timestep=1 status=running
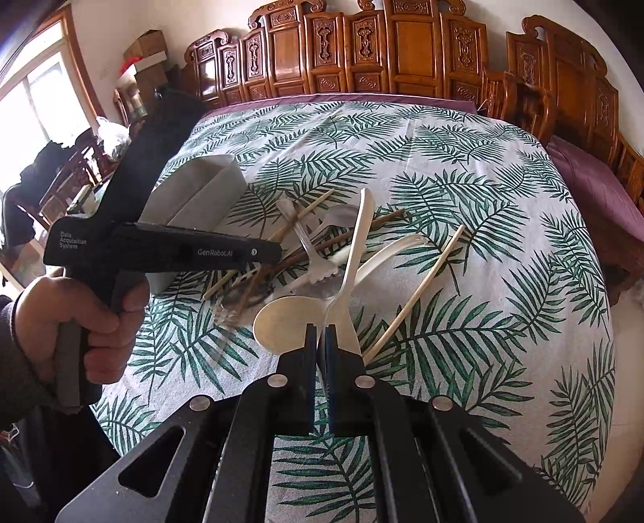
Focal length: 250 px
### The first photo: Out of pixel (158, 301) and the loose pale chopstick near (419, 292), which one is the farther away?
pixel (158, 301)

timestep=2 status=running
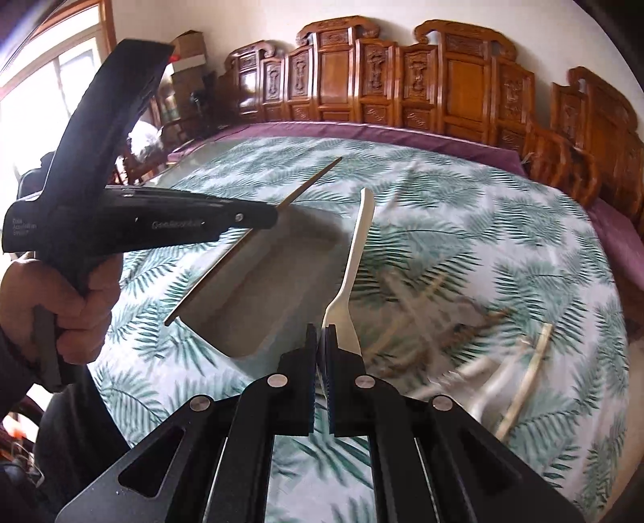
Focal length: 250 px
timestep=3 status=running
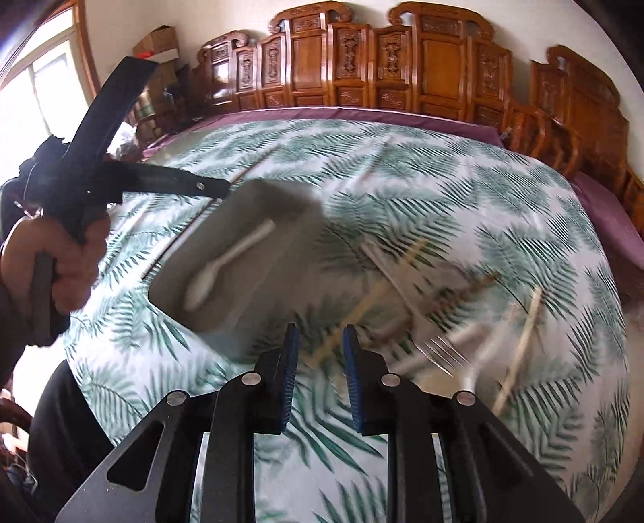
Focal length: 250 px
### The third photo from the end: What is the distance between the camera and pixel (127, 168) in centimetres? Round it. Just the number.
9

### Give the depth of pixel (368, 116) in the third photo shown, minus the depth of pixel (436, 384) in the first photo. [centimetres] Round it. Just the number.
77

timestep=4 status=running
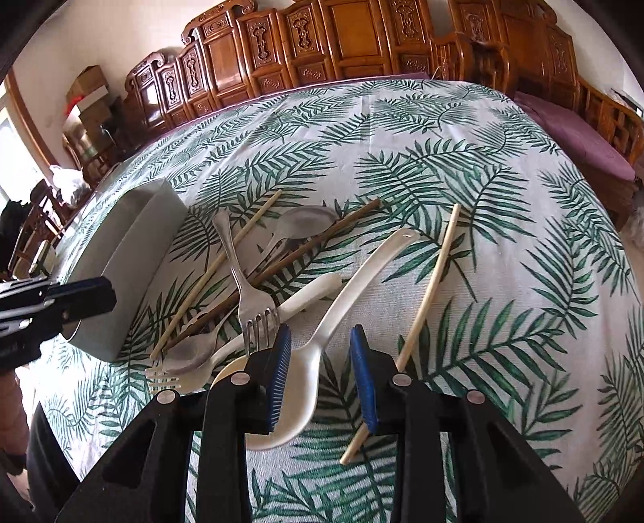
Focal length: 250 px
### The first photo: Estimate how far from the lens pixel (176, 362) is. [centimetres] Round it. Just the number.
19

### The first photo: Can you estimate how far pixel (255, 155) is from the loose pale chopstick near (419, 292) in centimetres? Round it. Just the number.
36

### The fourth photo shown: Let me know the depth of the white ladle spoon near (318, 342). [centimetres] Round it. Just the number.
13

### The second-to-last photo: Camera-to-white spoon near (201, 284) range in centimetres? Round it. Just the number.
26

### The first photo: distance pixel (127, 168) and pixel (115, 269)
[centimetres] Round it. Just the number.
5

